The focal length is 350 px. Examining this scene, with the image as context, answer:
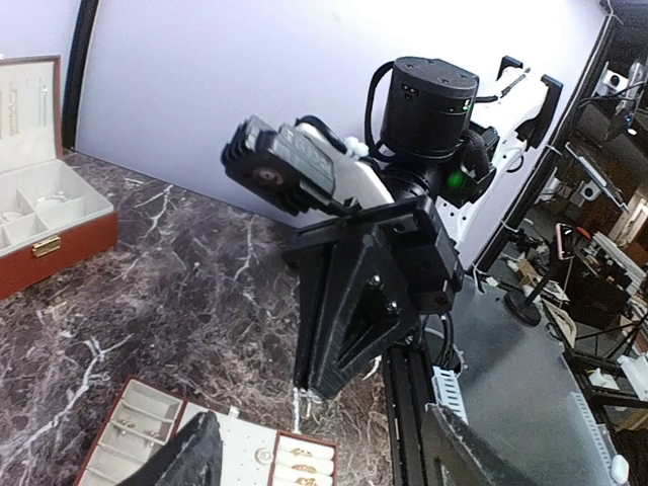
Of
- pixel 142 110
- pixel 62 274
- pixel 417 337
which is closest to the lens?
pixel 62 274

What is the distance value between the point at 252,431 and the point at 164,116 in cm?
61.2

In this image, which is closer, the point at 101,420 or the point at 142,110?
the point at 101,420

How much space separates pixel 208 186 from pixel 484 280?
68.6cm

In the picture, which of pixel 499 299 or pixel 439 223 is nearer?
pixel 439 223

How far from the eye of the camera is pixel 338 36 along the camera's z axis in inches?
21.48

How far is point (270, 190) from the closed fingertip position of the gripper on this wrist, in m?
0.115

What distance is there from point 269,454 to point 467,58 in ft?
2.223

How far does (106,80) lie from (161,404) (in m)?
0.667

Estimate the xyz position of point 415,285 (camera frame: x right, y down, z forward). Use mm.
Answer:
(57, 23, 193)

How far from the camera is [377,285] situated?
0.574ft

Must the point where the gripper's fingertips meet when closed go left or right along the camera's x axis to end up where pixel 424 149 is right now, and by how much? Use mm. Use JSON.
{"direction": "right", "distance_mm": 69}

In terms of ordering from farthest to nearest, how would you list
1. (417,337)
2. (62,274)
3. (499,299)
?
(499,299) > (417,337) > (62,274)

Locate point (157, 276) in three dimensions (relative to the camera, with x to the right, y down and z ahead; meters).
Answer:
(-0.209, 0.043, 0.426)

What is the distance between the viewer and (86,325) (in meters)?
0.320

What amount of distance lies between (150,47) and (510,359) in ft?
3.018

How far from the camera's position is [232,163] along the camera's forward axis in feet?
0.512

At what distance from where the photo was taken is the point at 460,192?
27.4 cm

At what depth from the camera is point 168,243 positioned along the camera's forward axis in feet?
1.602

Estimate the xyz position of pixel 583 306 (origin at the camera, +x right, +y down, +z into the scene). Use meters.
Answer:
(2.601, 0.601, 2.644)

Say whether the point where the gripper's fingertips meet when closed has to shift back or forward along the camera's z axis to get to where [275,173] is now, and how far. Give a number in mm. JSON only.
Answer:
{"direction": "forward", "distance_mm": 65}

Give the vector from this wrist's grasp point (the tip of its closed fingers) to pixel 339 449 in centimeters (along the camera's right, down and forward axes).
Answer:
(2.2, 16.0, 22.9)

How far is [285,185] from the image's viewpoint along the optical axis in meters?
0.165

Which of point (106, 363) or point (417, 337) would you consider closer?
point (106, 363)

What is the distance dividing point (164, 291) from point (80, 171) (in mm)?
347

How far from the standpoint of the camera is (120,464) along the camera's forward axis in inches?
8.31

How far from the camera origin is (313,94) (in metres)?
0.603
